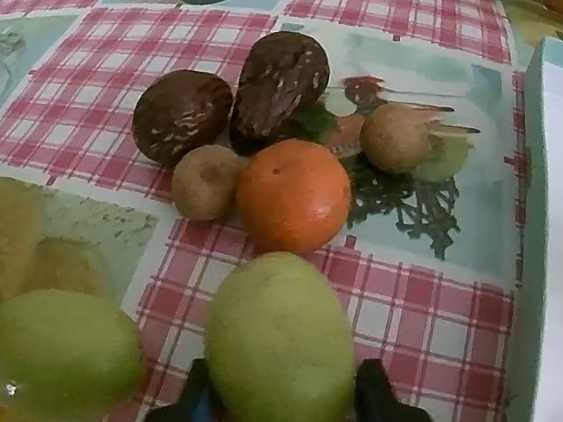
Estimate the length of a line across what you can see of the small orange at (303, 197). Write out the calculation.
Actual size ~ 3.4 cm
Edges: (238, 188), (350, 204)
Apparent size = sqrt((350 - 238)**2 + (204 - 188)**2) = 113 px
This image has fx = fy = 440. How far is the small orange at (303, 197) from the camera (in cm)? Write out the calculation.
Distance = focal length * actual size / apparent size = 440 * 3.4 / 113 = 13.2 cm
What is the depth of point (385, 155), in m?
0.145
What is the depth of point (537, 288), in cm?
10.9
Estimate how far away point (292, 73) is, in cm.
15.0
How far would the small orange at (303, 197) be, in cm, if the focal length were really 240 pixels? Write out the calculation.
Distance = focal length * actual size / apparent size = 240 * 3.4 / 113 = 7.2 cm
